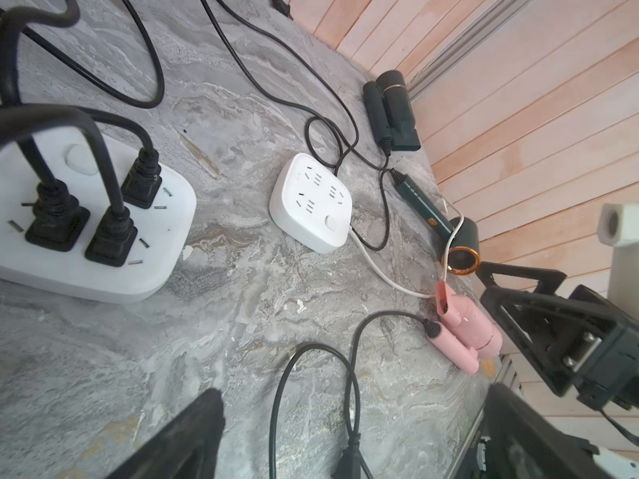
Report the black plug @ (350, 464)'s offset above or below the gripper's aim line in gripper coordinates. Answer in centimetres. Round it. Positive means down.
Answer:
19
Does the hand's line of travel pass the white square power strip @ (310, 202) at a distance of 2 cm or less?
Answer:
No.
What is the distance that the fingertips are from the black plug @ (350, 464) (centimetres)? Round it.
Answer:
21
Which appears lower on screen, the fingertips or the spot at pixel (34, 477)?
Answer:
The spot at pixel (34, 477).
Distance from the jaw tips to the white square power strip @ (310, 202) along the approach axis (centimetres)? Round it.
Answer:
23
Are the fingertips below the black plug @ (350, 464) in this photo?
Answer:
No.
